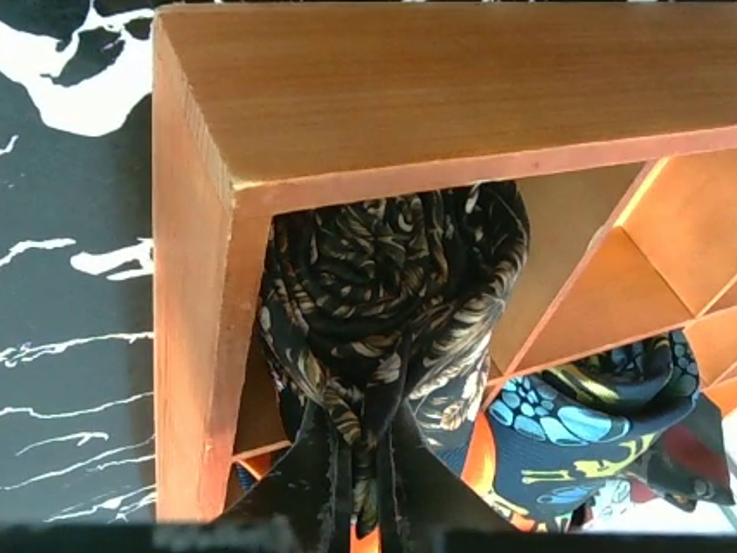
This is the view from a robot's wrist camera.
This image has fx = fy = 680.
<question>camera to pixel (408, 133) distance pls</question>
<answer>It's roughly 4.3 inches from the lens.</answer>
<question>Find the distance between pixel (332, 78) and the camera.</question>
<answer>Roughly 4.6 inches.</answer>
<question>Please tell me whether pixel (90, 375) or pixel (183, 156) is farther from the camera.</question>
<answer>The farther one is pixel (90, 375).</answer>
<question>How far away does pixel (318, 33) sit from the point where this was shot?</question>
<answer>Its depth is about 4.9 inches.</answer>
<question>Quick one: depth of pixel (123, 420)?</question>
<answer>I'd estimate 8.7 inches.</answer>
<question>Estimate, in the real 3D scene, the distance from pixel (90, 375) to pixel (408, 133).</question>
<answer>I get 5.2 inches.</answer>
